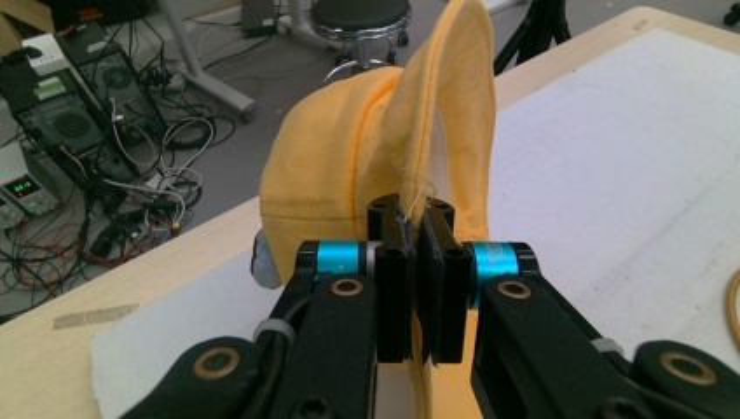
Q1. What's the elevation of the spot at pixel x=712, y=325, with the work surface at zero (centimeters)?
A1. 0.0 centimeters.

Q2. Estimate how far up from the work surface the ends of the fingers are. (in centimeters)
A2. 18.3 centimeters.

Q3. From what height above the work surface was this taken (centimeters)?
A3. 27.6 centimeters.

